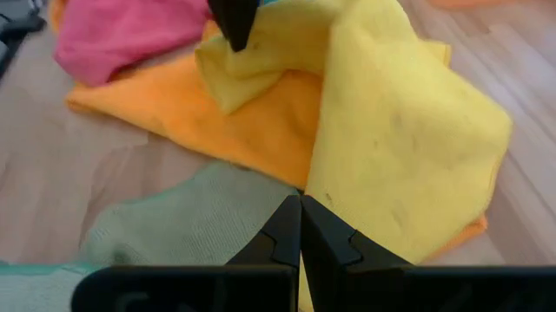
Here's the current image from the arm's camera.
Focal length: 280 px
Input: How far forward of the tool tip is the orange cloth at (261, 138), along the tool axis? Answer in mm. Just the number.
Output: 133
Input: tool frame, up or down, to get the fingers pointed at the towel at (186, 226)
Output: down
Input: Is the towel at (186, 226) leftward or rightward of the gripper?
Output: left
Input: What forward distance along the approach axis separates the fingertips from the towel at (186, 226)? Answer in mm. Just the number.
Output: 85
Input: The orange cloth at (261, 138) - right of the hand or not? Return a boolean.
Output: False
